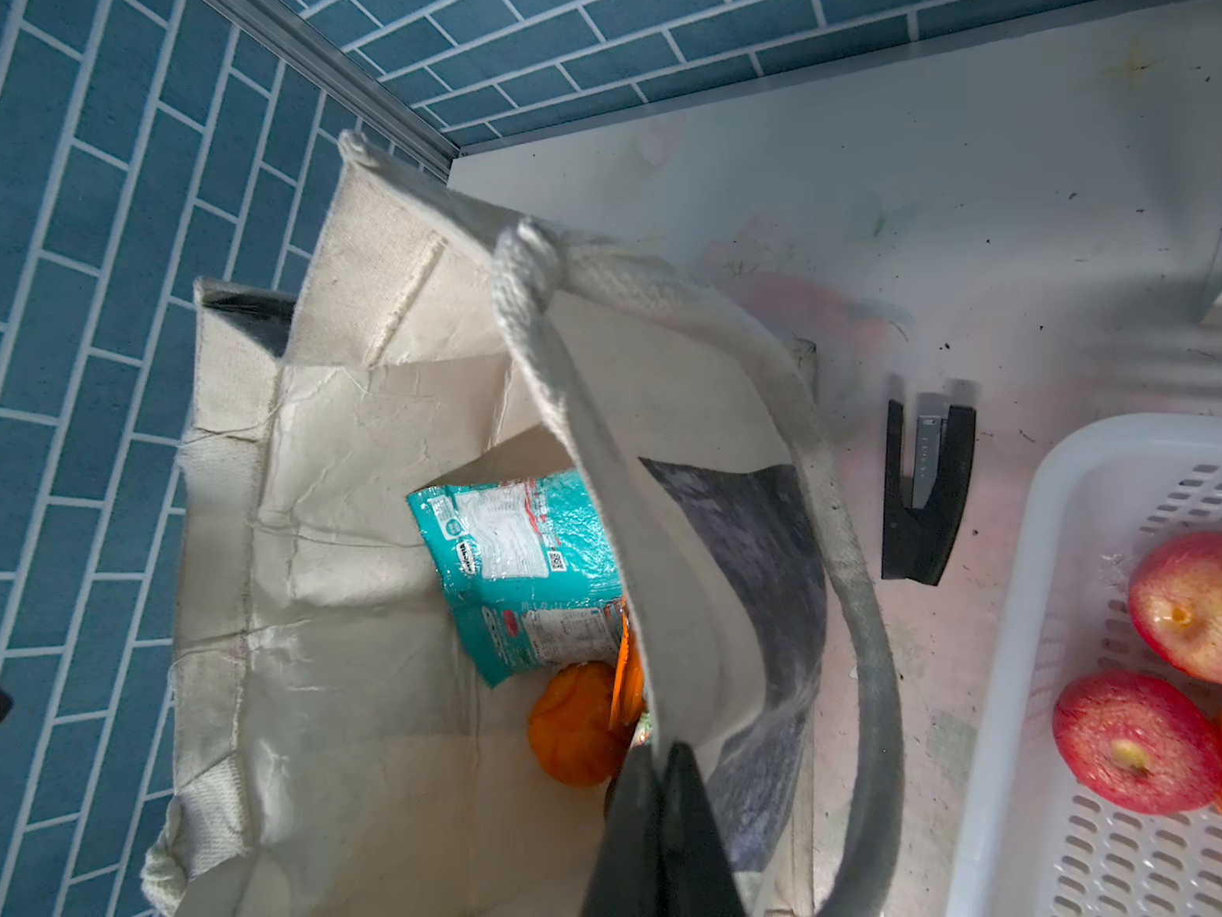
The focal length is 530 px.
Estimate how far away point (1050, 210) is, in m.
0.325
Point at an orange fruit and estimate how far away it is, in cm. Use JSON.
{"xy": [576, 746], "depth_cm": 30.0}
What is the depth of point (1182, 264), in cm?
28.9
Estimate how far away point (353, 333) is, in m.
0.223
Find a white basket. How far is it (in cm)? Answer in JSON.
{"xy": [1108, 856], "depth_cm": 26.3}
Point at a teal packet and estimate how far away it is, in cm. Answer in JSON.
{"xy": [519, 543], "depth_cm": 29.1}
